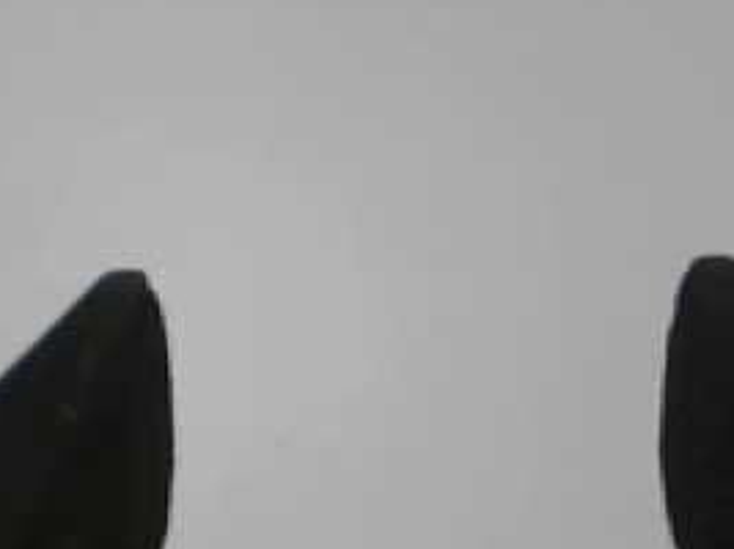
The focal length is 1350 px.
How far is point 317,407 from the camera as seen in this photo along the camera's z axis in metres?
0.354

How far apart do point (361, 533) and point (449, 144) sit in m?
0.108

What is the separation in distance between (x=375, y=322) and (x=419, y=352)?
0.047ft

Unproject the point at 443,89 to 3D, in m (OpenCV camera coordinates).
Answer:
(0.022, -0.053, 0.385)

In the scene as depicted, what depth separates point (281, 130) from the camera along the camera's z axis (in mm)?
386

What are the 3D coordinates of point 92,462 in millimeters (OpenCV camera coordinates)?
(-19, 13, 99)

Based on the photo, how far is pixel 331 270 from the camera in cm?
36.8

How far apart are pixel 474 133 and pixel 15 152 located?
0.132 metres

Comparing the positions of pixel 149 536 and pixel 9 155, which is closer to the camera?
pixel 149 536

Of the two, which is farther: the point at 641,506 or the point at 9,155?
the point at 9,155

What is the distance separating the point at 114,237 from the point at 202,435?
0.205ft

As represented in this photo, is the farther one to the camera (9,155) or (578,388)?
(9,155)

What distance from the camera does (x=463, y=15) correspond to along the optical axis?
395 millimetres

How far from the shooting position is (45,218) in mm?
383

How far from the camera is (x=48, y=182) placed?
38.7cm

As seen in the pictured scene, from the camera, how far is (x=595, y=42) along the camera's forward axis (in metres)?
0.387

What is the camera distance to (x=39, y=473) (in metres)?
0.089

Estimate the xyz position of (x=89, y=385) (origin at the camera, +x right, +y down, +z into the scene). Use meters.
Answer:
(-0.020, 0.008, 0.098)

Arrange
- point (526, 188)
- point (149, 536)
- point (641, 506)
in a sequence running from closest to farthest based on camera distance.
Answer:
point (149, 536) → point (641, 506) → point (526, 188)

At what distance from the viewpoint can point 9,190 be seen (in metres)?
0.387

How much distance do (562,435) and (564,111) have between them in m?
0.093

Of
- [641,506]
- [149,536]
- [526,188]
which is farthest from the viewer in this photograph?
[526,188]
